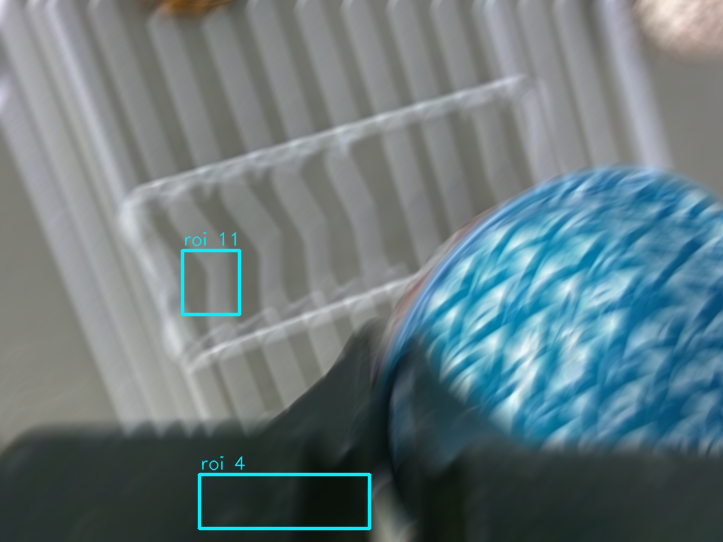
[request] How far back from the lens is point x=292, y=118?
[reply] Its depth is about 13.7 in.
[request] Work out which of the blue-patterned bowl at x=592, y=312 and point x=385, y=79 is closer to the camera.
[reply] Closer: the blue-patterned bowl at x=592, y=312
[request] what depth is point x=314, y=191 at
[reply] Looks like 14.0 in.
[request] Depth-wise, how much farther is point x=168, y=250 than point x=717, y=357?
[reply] 7.2 in behind.
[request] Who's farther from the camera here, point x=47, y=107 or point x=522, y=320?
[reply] Point x=47, y=107, it's more distant.
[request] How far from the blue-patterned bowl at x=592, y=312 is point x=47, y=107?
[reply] Roughly 13.0 in.
